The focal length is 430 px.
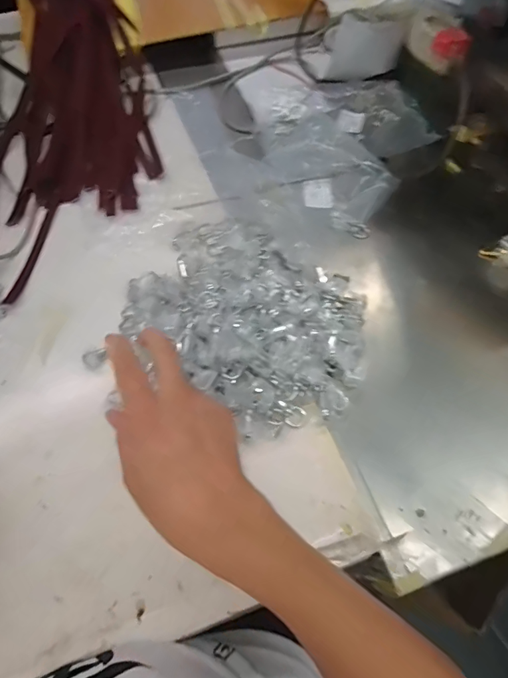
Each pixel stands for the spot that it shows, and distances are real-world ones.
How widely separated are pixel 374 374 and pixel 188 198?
1.448ft

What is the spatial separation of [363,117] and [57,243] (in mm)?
545

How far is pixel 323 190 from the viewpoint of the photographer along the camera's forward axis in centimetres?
65.8

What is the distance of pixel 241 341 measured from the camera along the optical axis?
1.524ft

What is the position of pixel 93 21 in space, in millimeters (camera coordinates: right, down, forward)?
(-291, -576, 756)

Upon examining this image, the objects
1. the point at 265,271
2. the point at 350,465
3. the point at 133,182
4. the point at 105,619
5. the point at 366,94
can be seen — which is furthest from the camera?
the point at 366,94

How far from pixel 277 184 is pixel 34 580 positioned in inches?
22.54

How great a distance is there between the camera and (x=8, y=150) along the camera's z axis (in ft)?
2.284

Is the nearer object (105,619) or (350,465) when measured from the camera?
(105,619)

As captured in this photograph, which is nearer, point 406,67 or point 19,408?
point 19,408

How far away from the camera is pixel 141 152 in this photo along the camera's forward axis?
69.6 centimetres

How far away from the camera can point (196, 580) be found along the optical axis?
0.414 meters

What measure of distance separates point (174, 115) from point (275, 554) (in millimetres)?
714

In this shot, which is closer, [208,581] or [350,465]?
[208,581]

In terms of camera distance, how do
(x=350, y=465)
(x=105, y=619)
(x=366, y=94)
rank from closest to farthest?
(x=105, y=619) < (x=350, y=465) < (x=366, y=94)

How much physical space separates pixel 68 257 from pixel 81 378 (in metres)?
0.188

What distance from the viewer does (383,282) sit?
0.789 meters

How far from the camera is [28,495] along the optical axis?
45.0cm

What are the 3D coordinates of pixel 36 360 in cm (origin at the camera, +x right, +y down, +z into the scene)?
(-26.6, 2.6, 52.2)

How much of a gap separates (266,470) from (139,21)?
0.860 metres

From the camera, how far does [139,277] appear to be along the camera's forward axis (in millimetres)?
563

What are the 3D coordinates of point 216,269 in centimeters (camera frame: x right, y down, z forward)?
(-4.8, -9.1, 55.6)

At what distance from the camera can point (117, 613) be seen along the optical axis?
0.398m
